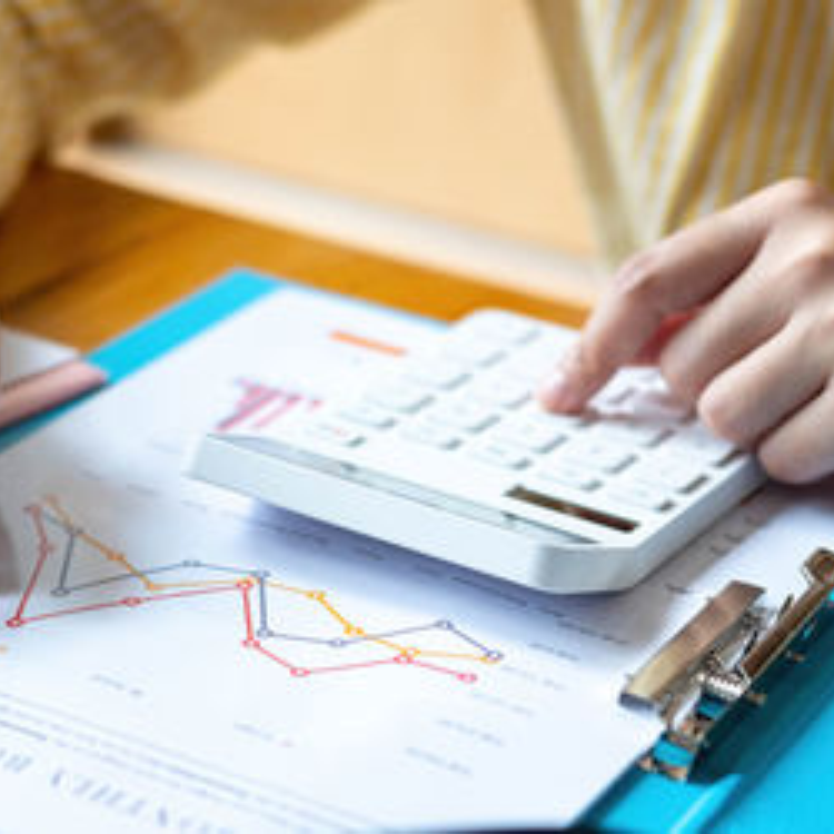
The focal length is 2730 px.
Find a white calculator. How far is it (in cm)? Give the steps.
Location: (495, 465)
Edge pixels: (201, 438), (762, 478)
Span in pixels = sqrt((762 - 201)^2 + (478 - 438)^2) = 562 px
True span: about 18.0 cm
Distance from the camera = focal length * true span / span in pixels = 2730 * 18.0 / 562 = 87.4 cm
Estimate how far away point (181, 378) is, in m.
0.975
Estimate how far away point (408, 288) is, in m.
1.068
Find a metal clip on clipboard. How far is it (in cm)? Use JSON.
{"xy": [725, 662], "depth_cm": 79.0}
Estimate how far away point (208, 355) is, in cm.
99.3
